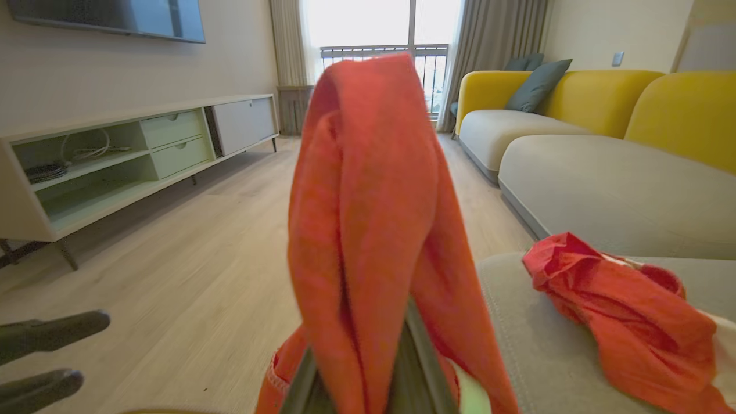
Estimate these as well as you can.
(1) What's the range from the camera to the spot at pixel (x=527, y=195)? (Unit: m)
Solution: Approx. 1.237 metres.
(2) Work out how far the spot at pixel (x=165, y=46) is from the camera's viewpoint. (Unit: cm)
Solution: Approx. 188.6 centimetres.
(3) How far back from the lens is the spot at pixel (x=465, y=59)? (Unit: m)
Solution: Approx. 3.472 metres.
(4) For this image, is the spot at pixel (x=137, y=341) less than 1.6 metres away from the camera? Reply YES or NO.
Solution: YES.
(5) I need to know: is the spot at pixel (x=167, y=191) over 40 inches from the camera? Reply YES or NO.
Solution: YES.
